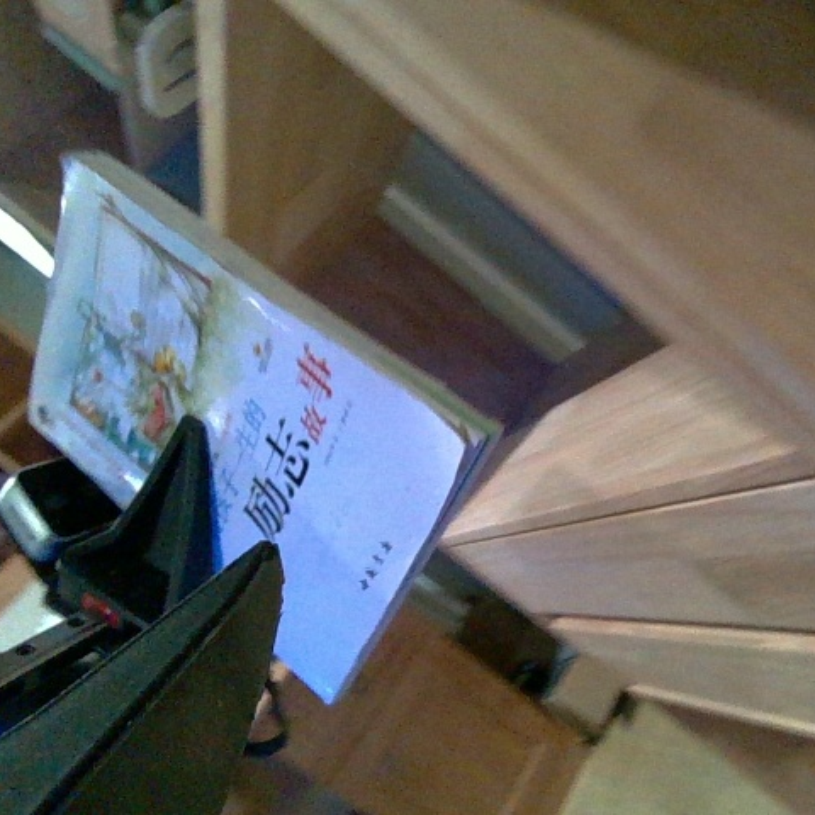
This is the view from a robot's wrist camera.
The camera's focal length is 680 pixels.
Suppose the white book at column 260, row 425 and the drawer fronts at column 702, row 528 swapped positions. From the camera's view, which side of the drawer fronts at column 702, row 528 would the white book at column 260, row 425 sit on, left or right?
Right.
Which horizontal direction in the image must a gripper holding the drawer fronts at column 702, row 528 go to deliver it to the white book at column 260, row 425, right or left?
Left.
If a sonar at the camera pinged, whose echo would come back last, the drawer fronts at column 702, row 528 or the white book at column 260, row 425?
The drawer fronts.
